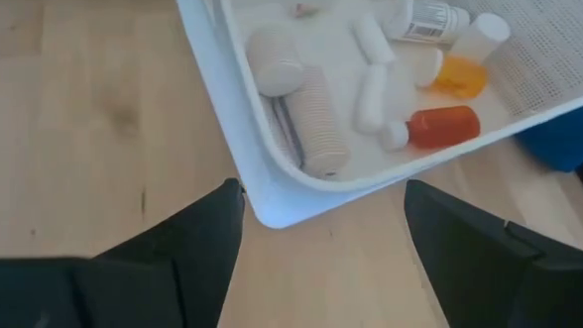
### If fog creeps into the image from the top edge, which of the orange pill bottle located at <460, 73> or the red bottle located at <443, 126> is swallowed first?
the orange pill bottle

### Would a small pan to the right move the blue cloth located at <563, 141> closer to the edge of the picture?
no

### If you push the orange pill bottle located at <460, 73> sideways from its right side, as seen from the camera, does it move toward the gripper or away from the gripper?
toward the gripper

